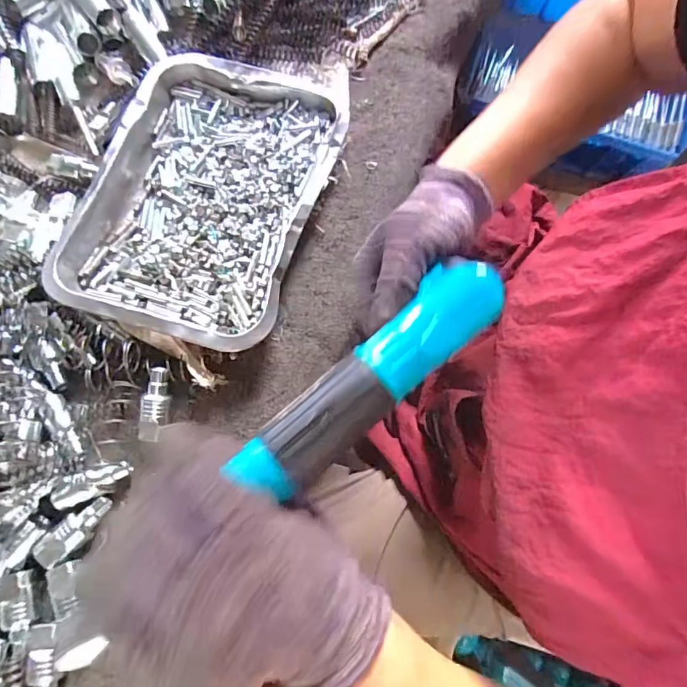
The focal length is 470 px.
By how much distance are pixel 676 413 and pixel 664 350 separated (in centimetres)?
2.7

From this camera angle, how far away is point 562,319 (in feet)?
0.824

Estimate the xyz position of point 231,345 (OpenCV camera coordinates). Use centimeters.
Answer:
(-8.1, 0.2, 34.1)

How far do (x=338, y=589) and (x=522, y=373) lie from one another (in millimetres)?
148

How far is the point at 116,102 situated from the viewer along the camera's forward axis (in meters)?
0.435

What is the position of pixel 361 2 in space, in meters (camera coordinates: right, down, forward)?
(0.018, -0.345, 0.478)

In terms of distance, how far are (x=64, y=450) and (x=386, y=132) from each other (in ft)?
1.238

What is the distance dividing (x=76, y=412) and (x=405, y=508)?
1.061ft

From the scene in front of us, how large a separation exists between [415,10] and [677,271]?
43.1 cm

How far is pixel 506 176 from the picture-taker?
0.324 metres

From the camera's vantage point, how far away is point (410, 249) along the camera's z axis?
273 millimetres

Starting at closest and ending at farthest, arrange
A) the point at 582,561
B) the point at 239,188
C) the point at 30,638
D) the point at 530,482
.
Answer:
the point at 582,561 < the point at 530,482 < the point at 30,638 < the point at 239,188

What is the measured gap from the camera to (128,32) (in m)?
0.456

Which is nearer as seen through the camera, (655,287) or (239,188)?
(655,287)

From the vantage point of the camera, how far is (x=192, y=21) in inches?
18.47

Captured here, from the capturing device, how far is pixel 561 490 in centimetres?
23.2

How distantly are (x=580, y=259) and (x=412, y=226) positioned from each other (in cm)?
9.4

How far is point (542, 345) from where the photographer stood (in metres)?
0.257

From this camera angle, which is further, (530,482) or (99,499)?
(99,499)

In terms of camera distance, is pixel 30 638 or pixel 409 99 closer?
pixel 30 638

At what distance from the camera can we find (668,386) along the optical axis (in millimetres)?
192

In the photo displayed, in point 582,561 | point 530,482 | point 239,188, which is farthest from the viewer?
point 239,188

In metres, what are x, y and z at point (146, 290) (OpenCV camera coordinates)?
(-0.156, -0.042, 0.373)
